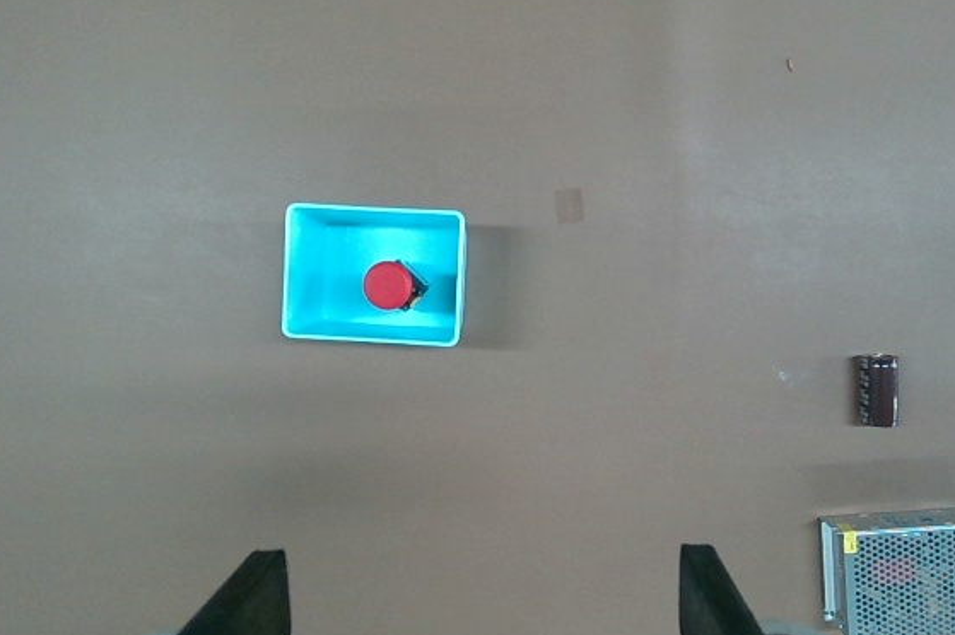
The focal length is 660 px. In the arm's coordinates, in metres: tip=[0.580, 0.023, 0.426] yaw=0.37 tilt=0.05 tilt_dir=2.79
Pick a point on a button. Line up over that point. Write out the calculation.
Button: at (386, 287)
Where the gripper would land: (539, 357)
Gap right in the picture ≈ -0.114 m
Gap up in the picture ≈ 0.066 m
Picture right, in the arm's axes = (cos(yaw), sin(yaw)) = (cos(0.37), sin(0.37)) = (0.932, 0.362)
Picture up, in the arm's axes = (-sin(yaw), cos(yaw)) = (-0.362, 0.932)
Move = gap right * picture right + gap up * picture up = -0.114 * (0.932, 0.362) + 0.066 * (-0.362, 0.932) = (-0.130, 0.020) m
Goal = tip + move = (0.580, 0.023) + (-0.130, 0.020) = (0.450, 0.043) m
Distance to move = sqrt((-0.130)^2 + 0.020^2) = 0.132 m
Already lined up (within 0.02 m)? 0.132 >= 0.02, so no
